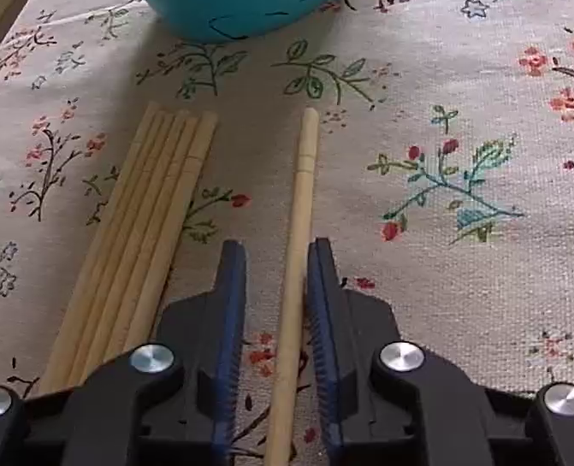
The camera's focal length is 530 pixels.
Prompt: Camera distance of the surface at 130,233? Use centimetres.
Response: 16.2

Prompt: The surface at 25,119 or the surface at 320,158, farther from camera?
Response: surface at 25,119

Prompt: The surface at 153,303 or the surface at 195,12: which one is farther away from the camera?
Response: surface at 195,12

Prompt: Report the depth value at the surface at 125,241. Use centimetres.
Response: 15.9

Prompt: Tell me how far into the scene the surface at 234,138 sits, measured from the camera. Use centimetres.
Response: 16.9

